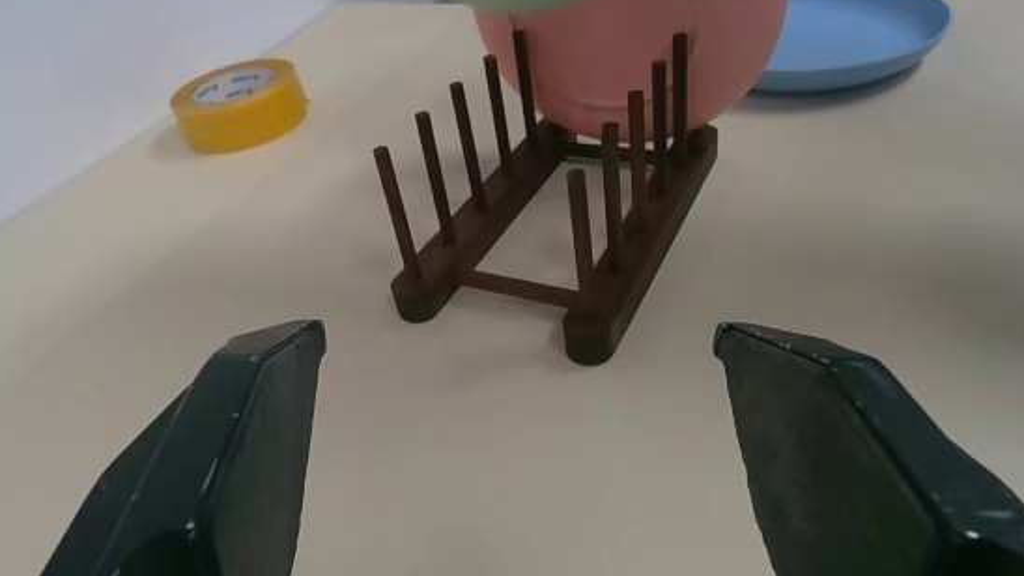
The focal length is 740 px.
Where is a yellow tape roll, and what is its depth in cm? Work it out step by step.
Location: (240, 103)
Edge pixels: (179, 127), (301, 86)
Apparent span = √((301 - 179)² + (127 - 86)²) = 129 px
Actual span ≈ 10.2 cm
Distance = focal length × actual span / apparent span = 740 × 10.2 / 129 = 58.5 cm
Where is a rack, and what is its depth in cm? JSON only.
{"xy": [550, 223], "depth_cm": 42.5}
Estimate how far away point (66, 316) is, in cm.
44.0
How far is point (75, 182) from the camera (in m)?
0.594
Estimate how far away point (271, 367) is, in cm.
8.0
